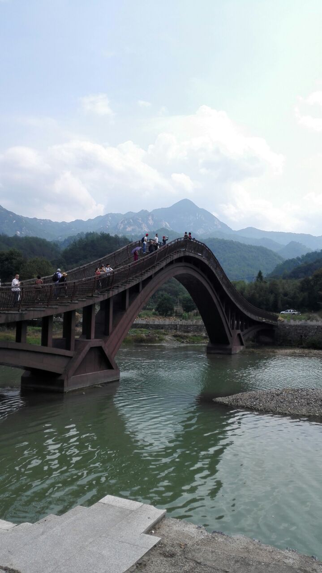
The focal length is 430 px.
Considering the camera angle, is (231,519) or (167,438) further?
(167,438)

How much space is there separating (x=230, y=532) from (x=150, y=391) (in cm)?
1455

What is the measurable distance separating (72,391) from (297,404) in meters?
10.4

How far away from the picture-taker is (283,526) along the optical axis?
8.32 metres

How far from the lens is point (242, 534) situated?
7.92m

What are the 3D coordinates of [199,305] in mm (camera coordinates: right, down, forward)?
(3869, 1957, 42969)

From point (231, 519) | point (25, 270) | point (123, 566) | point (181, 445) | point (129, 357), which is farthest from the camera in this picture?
point (25, 270)

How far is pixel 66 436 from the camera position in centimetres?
1407

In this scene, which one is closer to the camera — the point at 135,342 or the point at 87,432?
the point at 87,432

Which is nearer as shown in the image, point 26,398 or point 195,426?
point 195,426

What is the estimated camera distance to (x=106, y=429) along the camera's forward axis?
14938 mm

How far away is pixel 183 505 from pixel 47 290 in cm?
1135

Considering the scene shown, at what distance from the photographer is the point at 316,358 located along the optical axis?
42.8 meters

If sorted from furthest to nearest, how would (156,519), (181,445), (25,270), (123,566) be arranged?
(25,270) > (181,445) > (156,519) > (123,566)

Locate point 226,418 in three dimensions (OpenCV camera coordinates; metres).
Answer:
(2.64, 5.31, 17.16)

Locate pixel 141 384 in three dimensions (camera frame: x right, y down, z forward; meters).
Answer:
(-1.14, 5.64, 24.64)

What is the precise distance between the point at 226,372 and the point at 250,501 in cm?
2269

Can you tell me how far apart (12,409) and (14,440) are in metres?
3.95

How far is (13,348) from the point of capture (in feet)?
57.7

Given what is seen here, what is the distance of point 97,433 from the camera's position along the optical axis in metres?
14.6

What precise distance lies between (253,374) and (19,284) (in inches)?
710

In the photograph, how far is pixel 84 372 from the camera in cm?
2164

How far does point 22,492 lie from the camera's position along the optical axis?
9.58 metres
